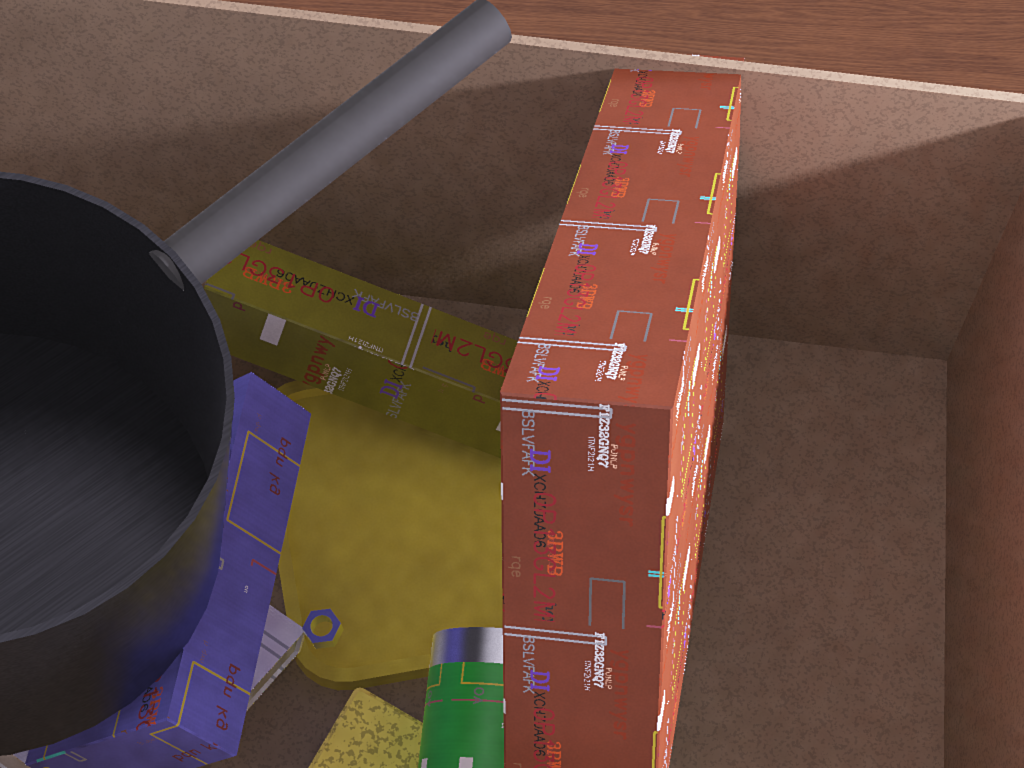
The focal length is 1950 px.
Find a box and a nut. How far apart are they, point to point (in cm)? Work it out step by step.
Box: at (363, 343), depth: about 95.2 cm
Nut: at (320, 618), depth: about 92.4 cm
Offset across the image: about 13.2 cm
Depth offset = 95.2 - 92.4 = 2.8 cm
Total distance = sqrt(offset across the image^2 + depth offset^2) = sqrt(13.2^2 + 2.8^2) = 13.5 cm
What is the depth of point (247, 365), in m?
1.032
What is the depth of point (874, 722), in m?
0.943
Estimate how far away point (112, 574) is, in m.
0.798
